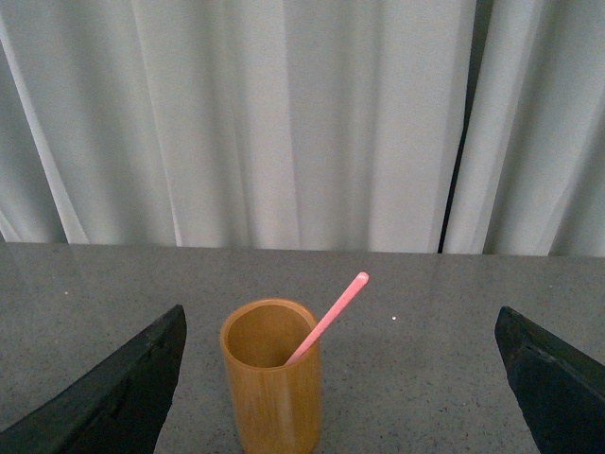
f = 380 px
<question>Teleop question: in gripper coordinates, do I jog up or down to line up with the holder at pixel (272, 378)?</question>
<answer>down</answer>
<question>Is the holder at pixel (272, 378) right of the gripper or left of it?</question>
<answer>left</answer>
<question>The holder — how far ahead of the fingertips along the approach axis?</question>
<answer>about 11 centimeters</answer>
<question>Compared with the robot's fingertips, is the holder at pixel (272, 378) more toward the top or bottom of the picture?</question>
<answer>bottom</answer>
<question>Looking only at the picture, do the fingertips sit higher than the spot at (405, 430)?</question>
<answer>yes</answer>
